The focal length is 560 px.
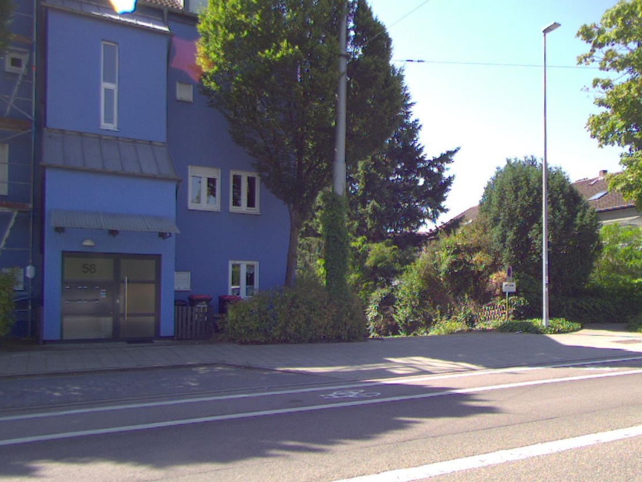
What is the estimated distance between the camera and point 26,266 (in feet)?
51.1

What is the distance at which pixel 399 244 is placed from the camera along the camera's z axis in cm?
3465

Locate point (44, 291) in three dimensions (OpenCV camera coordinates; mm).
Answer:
(-7265, 1324, 15671)

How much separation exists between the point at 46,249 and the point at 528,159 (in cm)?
1859

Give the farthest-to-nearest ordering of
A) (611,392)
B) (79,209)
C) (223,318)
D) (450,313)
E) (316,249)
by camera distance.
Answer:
(316,249) → (450,313) → (223,318) → (79,209) → (611,392)

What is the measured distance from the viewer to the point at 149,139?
1612 cm

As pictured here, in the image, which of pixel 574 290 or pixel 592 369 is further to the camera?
pixel 574 290

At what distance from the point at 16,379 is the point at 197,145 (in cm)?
963

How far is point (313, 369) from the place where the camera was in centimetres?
1068

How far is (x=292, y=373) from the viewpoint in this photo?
33.7 feet

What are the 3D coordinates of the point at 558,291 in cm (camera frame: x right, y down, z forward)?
(957, 192, 2184)

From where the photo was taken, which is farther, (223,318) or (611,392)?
(223,318)

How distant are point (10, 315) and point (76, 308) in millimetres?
1461

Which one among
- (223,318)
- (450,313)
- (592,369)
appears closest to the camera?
(592,369)

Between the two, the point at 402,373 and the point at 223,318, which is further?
the point at 223,318

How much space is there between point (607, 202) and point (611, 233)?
11.8 metres

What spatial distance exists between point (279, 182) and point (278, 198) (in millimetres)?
2610

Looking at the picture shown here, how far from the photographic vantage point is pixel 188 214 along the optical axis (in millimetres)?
17406

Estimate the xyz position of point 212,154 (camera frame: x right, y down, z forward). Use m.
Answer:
(-3.25, -2.52, 17.84)

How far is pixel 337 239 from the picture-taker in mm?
15320

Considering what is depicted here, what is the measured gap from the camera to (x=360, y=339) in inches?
570

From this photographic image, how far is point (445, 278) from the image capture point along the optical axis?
81.5 ft

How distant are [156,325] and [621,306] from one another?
19459 mm
